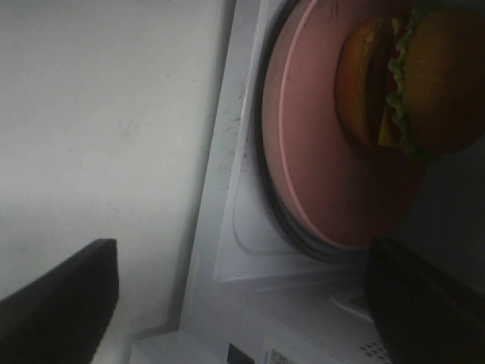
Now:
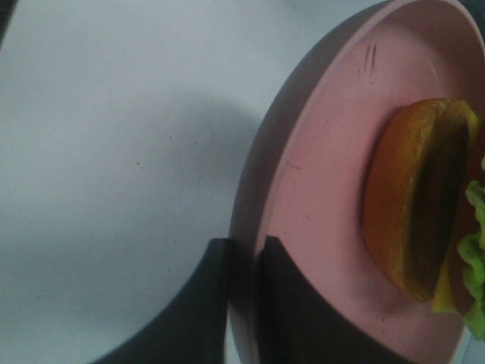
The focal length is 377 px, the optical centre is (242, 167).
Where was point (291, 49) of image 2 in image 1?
out of view
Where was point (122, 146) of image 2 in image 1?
out of view
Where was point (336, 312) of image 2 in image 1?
on the gripper
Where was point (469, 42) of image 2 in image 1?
out of view
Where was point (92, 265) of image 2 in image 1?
out of view
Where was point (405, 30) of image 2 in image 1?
out of view
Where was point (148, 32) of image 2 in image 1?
out of view
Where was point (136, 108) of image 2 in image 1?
out of view
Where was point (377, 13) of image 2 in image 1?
out of view
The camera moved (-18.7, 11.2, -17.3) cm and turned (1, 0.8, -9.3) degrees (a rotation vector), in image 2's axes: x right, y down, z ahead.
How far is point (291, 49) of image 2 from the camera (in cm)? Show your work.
Match in image 1: out of view, so can't triangulate
Depth by eye ≈ 37.2 cm
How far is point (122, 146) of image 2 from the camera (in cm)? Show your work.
Match in image 1: out of view, so can't triangulate
Depth by eye ≈ 28.1 cm
